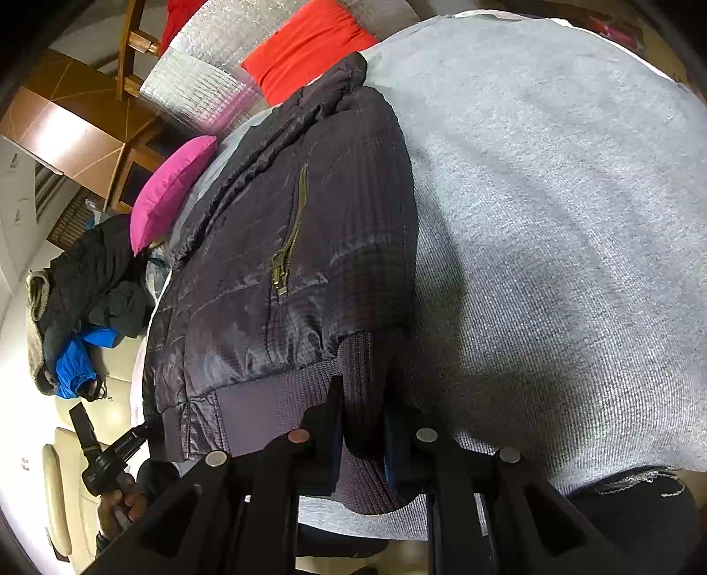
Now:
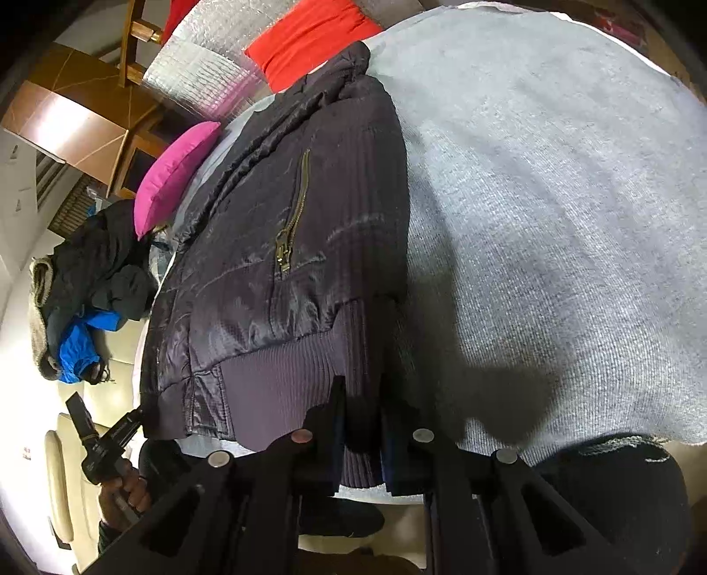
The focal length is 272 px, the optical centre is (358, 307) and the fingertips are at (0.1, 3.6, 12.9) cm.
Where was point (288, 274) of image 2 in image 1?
[286, 298]
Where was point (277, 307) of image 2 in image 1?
[274, 335]
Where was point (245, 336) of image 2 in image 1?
[242, 364]
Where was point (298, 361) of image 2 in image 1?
[301, 391]
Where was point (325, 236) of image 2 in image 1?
[327, 259]
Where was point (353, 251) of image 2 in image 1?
[358, 277]
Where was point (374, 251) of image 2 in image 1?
[381, 277]
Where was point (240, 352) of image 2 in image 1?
[237, 381]
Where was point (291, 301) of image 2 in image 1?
[290, 328]
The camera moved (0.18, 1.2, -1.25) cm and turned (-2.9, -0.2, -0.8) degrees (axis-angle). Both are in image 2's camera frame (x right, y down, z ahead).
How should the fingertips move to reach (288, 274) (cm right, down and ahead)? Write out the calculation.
In image 1: (286, 298)
Lens distortion: too large to triangulate
Depth by eye ~ 14.3 cm
Right of the camera = (x - centre x) * depth / focal length = (288 - 358) * 14.3 / 272 = -3.7 cm
Down from the camera = (y - centre y) * depth / focal length = (274 - 307) * 14.3 / 272 = -1.7 cm
Offset = (right, down, depth) - fingertips = (-3.7, -1.7, 14.3) - (0.1, 3.6, 12.9) = (-3.8, -5.3, 1.4) cm
Would the fingertips close on that exact spot? no
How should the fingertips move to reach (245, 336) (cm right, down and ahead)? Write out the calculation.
In image 1: (242, 364)
Lens distortion: too large to triangulate
Depth by eye ~ 15.5 cm
Right of the camera ~ -6.9 cm
Down from the camera ~ 1.8 cm
Offset = (right, down, depth) - fingertips = (-6.9, 1.8, 15.5) - (0.1, 3.6, 12.9) = (-7.0, -1.8, 2.6) cm
Would the fingertips close on that exact spot? no
